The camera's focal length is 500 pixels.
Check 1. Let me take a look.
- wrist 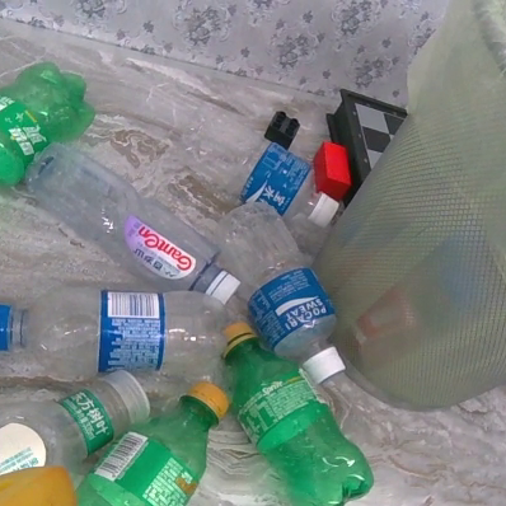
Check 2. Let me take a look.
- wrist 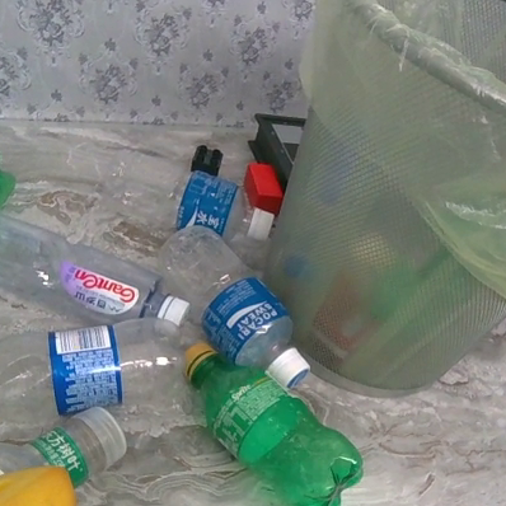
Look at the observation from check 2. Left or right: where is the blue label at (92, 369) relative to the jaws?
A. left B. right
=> A.
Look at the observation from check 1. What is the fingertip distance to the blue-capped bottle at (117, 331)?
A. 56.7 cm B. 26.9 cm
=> B.
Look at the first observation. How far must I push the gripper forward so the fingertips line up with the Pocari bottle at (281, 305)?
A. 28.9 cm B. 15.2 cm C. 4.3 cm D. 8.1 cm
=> A.
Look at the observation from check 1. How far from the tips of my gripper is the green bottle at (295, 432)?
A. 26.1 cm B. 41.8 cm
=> A.
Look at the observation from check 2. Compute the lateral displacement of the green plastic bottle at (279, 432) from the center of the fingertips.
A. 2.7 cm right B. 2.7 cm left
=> B.
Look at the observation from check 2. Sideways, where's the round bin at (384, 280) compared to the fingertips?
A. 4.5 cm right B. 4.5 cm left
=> A.
